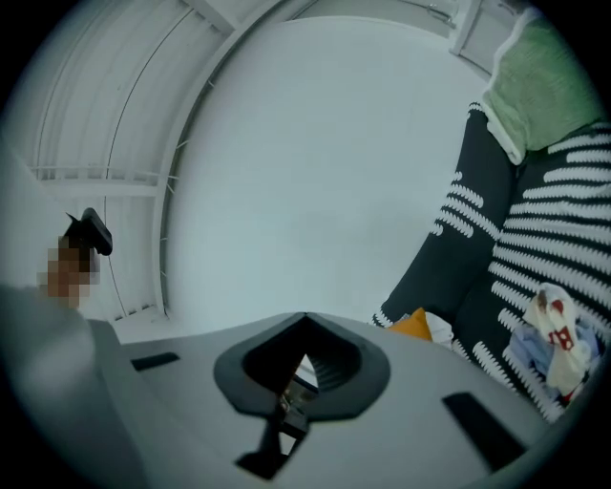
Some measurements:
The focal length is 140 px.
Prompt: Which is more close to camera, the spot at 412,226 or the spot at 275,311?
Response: the spot at 412,226

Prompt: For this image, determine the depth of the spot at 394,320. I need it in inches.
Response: approximately 20.6 inches

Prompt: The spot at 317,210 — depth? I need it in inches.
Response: approximately 25.6 inches

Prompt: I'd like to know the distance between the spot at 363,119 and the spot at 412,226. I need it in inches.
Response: approximately 20.4 inches

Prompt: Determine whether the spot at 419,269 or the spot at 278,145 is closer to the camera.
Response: the spot at 419,269

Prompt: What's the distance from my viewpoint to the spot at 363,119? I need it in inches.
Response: approximately 19.9 inches

